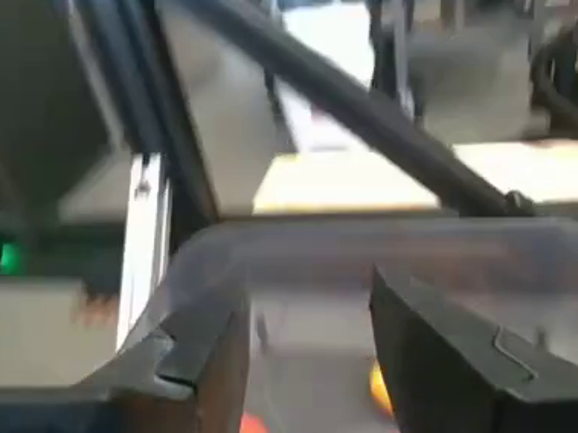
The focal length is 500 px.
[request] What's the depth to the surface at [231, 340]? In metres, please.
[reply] 0.078 m
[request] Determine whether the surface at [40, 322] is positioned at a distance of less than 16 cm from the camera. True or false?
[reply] False
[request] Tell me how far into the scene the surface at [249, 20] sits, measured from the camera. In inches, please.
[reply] 9.2 in
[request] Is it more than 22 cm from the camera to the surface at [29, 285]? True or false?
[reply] True
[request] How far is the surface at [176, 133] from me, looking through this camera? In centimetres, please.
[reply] 27.8 cm
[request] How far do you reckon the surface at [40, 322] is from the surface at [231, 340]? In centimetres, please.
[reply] 33.3 cm
